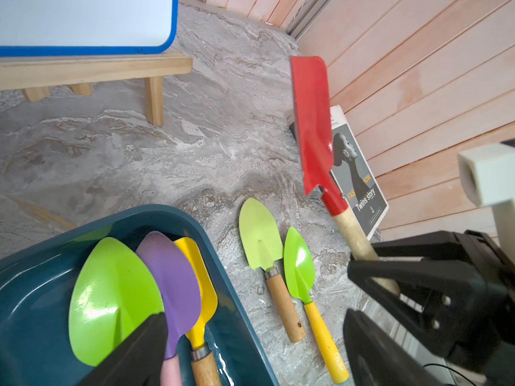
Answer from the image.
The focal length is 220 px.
### When passing the yellow shovel near (204, 365) over to the red shovel near (311, 95), does the object travel leftward in the photo?
no

### Sliding a ruler held flat across the picture from its bottom edge upward, which of the purple shovel near (163, 258) or the yellow shovel near (204, 365) does the ruler reach first?
the yellow shovel

### To close the sideways distance to the purple shovel near (163, 258), should the arm shift right or left as seen by the wrist camera?
left

### Would a gripper moving from the yellow shovel near (204, 365) to the red shovel near (311, 95) need to go leftward in the frame?
no

### When listing objects in order starting from the image's left edge, does the purple shovel near (163, 258) come before or after the gripper?
before

